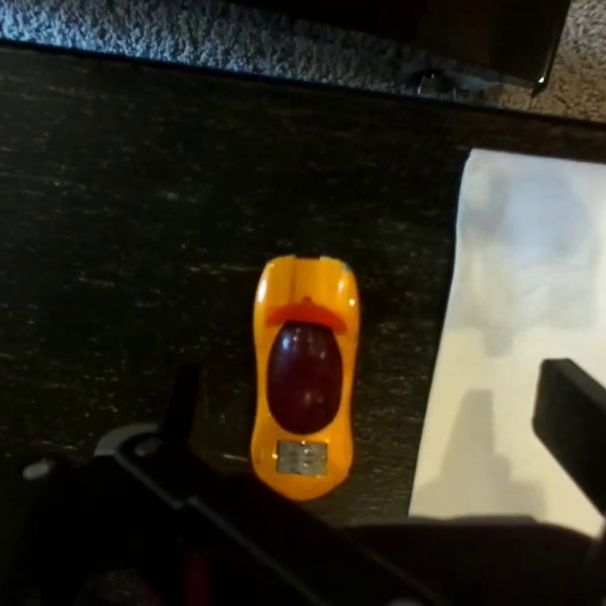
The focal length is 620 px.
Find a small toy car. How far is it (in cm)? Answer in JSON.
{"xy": [305, 466], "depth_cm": 17.7}
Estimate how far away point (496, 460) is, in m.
0.19
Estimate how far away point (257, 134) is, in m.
0.19
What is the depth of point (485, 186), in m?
0.18
